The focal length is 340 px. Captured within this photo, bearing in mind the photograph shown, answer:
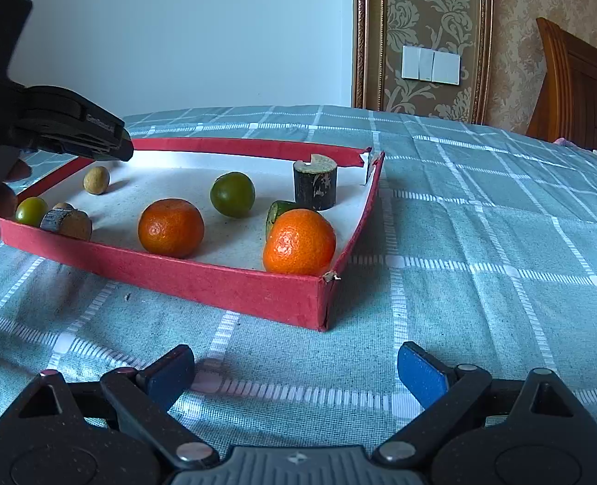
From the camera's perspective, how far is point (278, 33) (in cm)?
77.4

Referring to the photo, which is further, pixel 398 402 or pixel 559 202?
pixel 559 202

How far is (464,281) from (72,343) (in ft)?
0.784

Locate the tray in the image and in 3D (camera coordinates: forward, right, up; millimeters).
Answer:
[208,283], at (171, -46, -20)

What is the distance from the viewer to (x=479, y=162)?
40.0 centimetres

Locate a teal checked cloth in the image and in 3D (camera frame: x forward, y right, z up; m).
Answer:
(485, 260), at (0.222, 0.134, -0.011)

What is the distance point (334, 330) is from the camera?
0.563 ft

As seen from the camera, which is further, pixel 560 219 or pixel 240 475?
pixel 560 219

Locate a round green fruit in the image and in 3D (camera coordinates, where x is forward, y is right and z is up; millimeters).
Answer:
[233, 194], at (252, -48, 36)

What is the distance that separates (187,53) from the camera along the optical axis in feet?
2.533

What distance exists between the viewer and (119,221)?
10.47 inches

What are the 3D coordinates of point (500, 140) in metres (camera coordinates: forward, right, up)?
(0.508, 0.348, 0.183)

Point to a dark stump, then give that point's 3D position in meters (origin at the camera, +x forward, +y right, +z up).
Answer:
[315, 184], at (0.261, 0.013, 0.045)

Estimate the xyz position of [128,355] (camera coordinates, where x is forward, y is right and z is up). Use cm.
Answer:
(15.6, -8.8, -5.7)

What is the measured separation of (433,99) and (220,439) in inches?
37.10

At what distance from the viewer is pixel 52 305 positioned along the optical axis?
0.183 m

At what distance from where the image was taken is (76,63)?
719mm

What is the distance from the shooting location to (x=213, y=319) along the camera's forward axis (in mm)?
179

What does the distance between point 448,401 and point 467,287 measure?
147mm

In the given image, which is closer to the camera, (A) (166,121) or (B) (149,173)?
(B) (149,173)

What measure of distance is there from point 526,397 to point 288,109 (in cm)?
62.0
